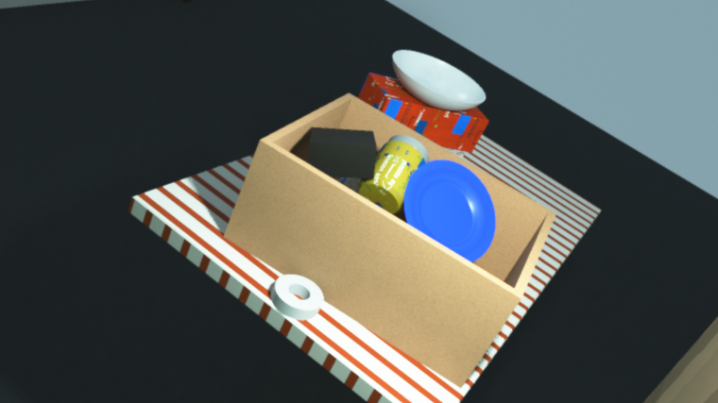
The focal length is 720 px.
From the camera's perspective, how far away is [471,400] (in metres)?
2.249

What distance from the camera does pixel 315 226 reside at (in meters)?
0.977

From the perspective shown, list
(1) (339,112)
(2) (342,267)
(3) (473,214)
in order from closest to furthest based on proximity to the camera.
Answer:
1. (2) (342,267)
2. (3) (473,214)
3. (1) (339,112)

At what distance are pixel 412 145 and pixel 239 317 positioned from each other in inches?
48.59

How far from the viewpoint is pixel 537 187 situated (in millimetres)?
1662

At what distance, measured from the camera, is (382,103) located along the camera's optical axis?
1.299 metres

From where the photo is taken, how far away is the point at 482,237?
108.3 cm

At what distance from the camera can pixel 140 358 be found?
1880mm

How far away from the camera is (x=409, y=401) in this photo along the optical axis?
3.008 feet

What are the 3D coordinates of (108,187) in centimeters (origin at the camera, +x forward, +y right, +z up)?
(241.2, -83.9, 4.8)

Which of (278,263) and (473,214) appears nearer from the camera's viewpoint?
(278,263)

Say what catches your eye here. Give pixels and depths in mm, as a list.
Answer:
- plate (451, 208): 1082 mm
- box (343, 152): 1012 mm
- jar (393, 173): 1037 mm

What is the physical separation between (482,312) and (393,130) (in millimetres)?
394

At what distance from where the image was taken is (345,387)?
2082 mm

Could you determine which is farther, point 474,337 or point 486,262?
point 486,262

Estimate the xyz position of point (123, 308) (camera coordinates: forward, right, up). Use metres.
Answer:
(1.999, -0.653, -0.296)

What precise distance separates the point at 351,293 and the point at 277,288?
104 millimetres

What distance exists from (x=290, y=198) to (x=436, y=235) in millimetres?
229
